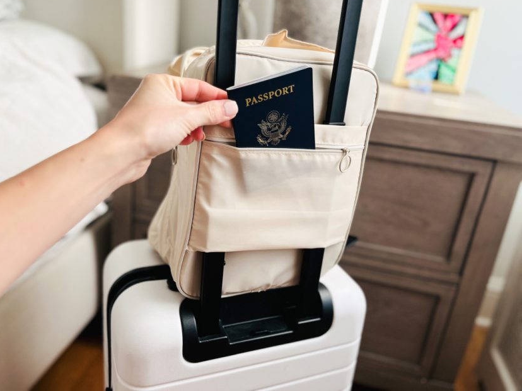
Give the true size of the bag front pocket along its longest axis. Roughly 18.5 cm.
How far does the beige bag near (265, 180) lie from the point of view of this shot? Roughly 63.9 cm.
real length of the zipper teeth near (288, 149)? Roughly 18.0 cm.
